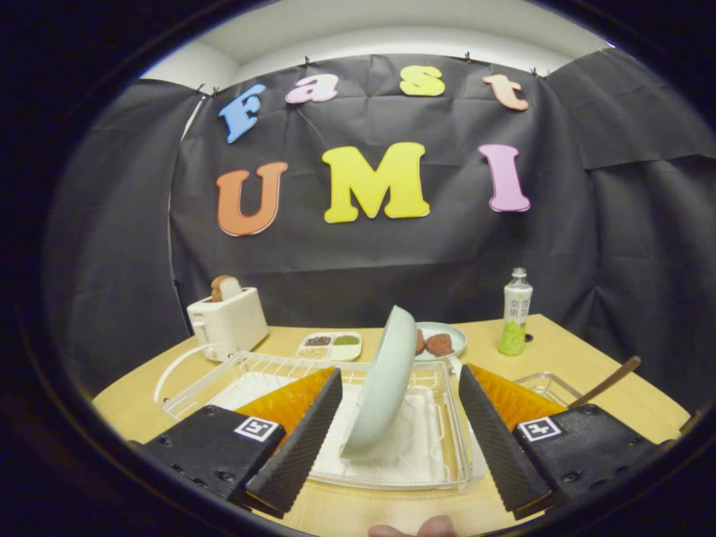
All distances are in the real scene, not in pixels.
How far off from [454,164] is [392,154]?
0.220m

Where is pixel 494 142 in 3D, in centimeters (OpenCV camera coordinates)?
(48.8, -56.4, 68.2)

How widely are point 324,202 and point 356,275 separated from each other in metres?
0.299

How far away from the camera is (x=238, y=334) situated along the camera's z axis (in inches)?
20.71

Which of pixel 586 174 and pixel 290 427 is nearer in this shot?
pixel 290 427

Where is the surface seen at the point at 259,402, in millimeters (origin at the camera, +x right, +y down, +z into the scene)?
(-54, 75, 95)

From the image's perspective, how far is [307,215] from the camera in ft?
2.580

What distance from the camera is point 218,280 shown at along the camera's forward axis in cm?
57.8

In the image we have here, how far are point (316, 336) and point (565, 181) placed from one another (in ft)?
3.688

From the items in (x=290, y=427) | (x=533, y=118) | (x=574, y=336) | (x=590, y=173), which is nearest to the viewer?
(x=290, y=427)

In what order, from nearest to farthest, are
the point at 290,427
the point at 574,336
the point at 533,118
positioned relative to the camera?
the point at 290,427 → the point at 574,336 → the point at 533,118

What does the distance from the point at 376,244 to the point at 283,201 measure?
0.377 m

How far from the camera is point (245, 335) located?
1.805 feet

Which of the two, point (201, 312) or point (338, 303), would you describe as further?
point (338, 303)

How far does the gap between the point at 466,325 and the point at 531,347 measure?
0.234m

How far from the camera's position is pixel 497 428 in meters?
0.062

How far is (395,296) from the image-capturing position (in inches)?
30.33

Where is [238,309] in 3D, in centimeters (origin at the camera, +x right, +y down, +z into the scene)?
(-30.9, 11.5, 54.7)

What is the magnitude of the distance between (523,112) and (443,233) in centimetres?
78.9

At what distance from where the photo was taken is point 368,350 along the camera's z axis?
557 millimetres

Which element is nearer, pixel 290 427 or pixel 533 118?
pixel 290 427

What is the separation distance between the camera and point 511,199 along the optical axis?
0.689m

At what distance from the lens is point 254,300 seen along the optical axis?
62.3 centimetres
